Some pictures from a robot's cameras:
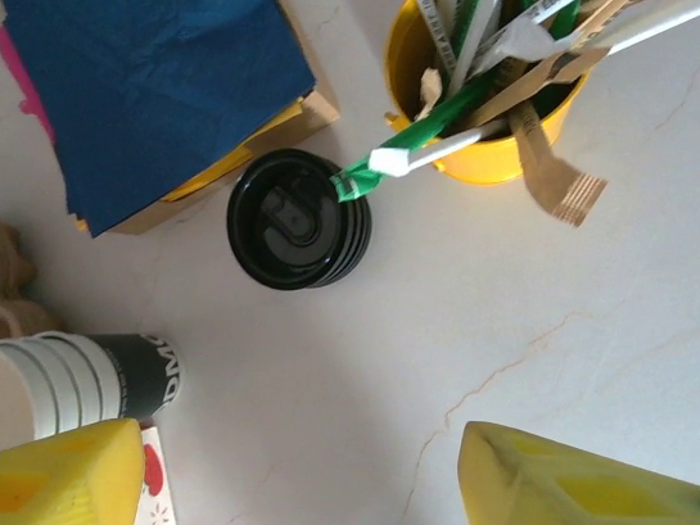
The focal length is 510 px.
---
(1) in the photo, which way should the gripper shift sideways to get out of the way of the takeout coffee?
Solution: right
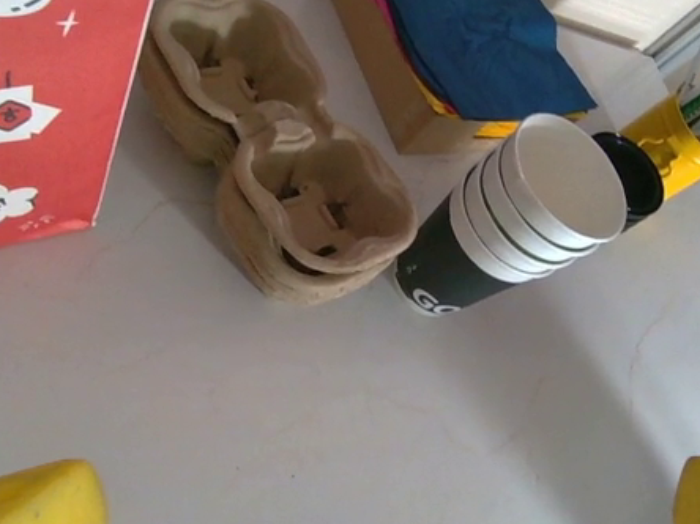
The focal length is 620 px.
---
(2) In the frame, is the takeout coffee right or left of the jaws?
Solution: right
